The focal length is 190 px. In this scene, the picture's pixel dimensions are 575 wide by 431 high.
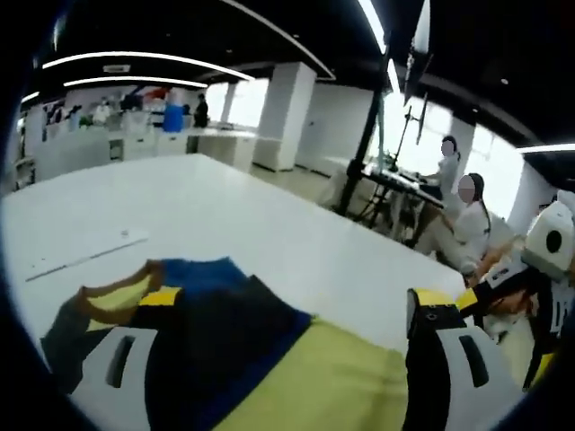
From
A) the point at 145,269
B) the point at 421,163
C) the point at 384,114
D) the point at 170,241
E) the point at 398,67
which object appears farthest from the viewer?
the point at 421,163

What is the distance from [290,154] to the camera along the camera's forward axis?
14.291 feet

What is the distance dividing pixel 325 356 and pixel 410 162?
4351 millimetres

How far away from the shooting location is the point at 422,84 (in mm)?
2706

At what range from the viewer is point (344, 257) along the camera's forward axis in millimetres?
344

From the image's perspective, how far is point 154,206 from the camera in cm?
33.5

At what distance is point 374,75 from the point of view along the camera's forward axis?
3.31 metres

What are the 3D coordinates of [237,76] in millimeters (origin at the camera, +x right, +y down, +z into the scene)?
(-1776, -4141, 4642)

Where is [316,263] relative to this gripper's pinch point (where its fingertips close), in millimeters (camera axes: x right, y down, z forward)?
(39, 38, 185)

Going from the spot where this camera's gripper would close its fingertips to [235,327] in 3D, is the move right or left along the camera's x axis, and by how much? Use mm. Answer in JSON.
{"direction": "left", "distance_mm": 58}

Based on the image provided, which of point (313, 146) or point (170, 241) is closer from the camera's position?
point (170, 241)

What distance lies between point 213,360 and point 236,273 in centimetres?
13.0

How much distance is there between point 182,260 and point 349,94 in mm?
5004

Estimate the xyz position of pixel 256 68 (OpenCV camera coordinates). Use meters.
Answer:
(-1.047, -3.852, 4.049)

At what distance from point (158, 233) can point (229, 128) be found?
4023 millimetres

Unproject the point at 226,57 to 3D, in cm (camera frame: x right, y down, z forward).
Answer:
(-176.2, -396.9, 349.2)

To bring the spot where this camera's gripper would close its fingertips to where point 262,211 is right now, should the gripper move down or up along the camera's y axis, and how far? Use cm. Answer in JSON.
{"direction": "up", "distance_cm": 4.9}

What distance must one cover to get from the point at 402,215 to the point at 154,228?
2.02m

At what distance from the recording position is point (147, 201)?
34.2 centimetres

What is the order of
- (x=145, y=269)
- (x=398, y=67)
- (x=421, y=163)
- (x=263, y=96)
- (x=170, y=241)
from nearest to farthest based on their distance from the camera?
(x=145, y=269)
(x=170, y=241)
(x=398, y=67)
(x=421, y=163)
(x=263, y=96)

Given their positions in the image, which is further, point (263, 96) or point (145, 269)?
point (263, 96)

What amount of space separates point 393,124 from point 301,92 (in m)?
2.20

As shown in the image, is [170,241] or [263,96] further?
[263,96]

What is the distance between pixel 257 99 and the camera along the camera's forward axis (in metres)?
4.67

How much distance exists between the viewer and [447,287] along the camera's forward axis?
0.29 m

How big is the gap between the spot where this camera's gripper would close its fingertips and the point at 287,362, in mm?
100

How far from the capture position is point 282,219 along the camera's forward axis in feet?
1.41
